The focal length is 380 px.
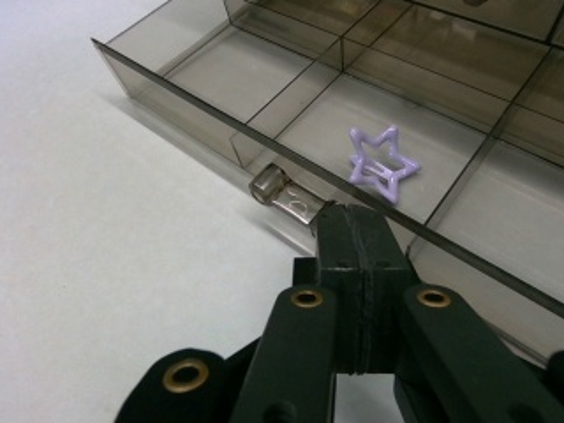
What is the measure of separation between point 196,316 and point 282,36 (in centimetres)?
14.3

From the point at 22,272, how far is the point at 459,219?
152 mm

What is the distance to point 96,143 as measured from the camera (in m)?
0.17

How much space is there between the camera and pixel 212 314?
4.76 inches

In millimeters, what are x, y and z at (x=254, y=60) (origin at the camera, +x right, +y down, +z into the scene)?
(-13, -74, 190)

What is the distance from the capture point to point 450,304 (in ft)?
0.20

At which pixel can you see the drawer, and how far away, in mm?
[399,133], 151 mm

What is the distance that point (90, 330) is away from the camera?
0.409 feet

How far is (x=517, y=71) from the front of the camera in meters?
0.12

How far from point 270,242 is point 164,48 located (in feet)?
0.44

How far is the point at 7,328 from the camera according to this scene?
0.13m

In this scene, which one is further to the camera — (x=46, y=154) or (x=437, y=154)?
(x=46, y=154)

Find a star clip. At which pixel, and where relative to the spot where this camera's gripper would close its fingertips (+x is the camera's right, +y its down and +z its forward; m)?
(383,164), offset (0.020, -0.024, 0.033)

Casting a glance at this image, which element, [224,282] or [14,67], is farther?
[14,67]

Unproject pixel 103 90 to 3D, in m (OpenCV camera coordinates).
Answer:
(-0.087, -0.059, 0.194)

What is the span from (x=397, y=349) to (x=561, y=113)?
10.8 centimetres

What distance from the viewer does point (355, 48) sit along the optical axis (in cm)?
16.6

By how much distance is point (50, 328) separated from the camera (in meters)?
0.13

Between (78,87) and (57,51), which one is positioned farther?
(57,51)
